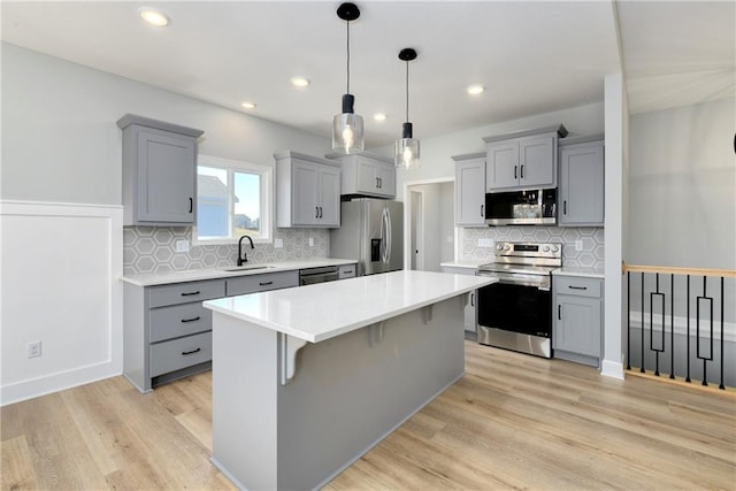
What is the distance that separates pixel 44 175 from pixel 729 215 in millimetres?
6379

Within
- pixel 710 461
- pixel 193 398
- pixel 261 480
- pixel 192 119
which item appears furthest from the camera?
pixel 192 119

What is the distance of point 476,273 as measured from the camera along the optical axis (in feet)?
13.0

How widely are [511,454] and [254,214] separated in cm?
353

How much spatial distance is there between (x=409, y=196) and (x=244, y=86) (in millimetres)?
2866

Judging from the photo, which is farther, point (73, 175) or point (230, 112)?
point (230, 112)

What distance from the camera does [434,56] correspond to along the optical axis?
108 inches

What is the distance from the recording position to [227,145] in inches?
154

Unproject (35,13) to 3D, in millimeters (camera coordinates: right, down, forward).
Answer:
(-2133, -1489, 2236)

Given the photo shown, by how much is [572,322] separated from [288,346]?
9.90 feet

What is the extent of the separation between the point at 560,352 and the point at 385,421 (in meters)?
2.26

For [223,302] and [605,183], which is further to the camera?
[605,183]

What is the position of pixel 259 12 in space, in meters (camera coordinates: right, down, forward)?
(-0.69, -1.47, 2.20)

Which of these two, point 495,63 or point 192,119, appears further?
point 192,119

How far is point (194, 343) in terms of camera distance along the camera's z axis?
3039mm

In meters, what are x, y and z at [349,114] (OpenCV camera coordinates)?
(-0.11, -0.75, 2.00)

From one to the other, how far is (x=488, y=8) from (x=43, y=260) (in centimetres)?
369

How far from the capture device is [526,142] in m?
3.79

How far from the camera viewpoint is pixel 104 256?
303 centimetres

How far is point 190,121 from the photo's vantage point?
11.7 ft

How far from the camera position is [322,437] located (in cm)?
178

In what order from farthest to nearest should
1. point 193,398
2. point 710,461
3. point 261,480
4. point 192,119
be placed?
point 192,119 > point 193,398 > point 710,461 > point 261,480

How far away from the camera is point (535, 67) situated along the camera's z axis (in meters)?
2.92
